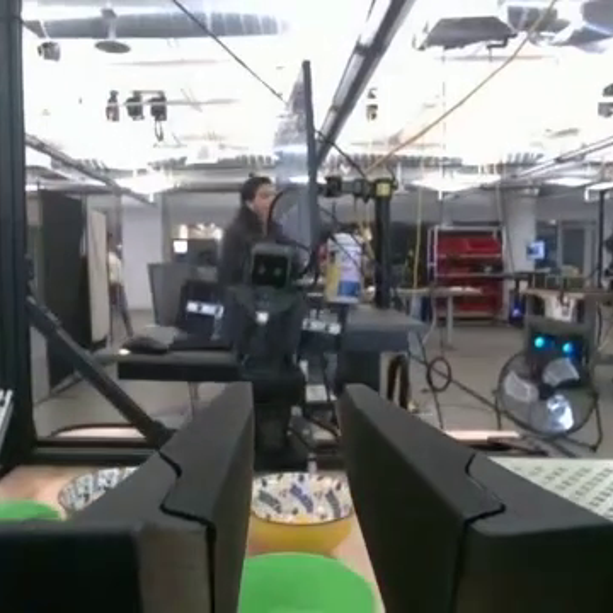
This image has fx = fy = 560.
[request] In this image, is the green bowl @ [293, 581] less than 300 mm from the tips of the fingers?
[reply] Nope.
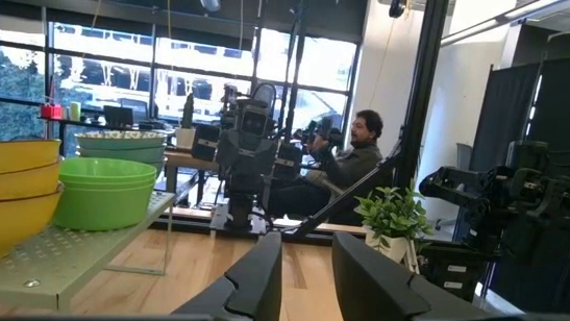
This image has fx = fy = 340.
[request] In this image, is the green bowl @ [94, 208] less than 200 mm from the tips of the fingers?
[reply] Nope.
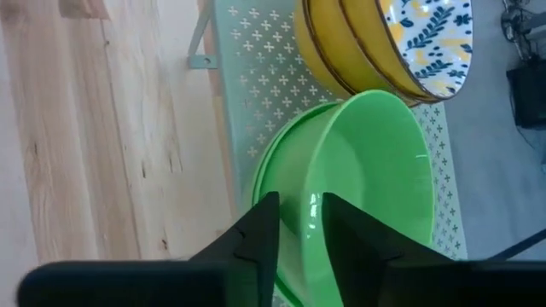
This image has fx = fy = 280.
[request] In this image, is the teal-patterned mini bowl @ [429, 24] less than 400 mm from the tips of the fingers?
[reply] Yep.
